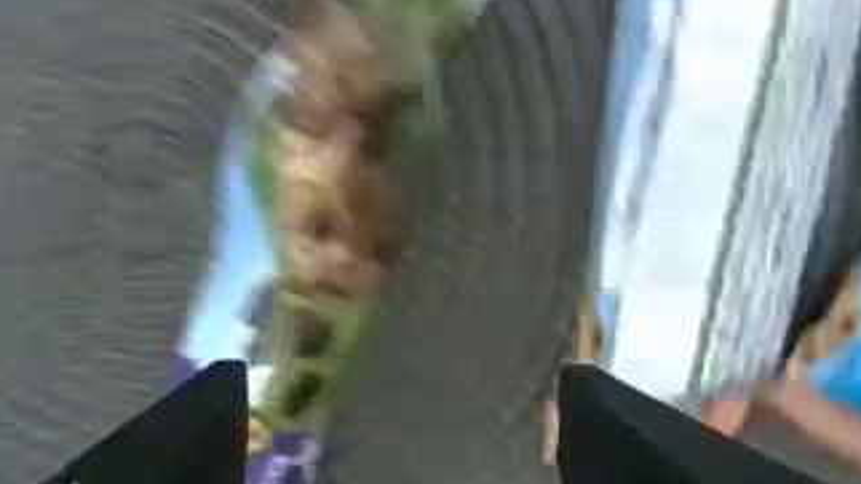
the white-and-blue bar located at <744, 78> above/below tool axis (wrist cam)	0.036 m up
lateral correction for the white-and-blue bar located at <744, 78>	right
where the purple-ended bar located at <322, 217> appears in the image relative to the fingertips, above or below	above
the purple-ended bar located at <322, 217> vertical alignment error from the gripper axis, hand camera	0.014 m up
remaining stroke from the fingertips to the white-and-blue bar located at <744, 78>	0.025 m
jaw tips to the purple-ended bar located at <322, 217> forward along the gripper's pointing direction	0.031 m
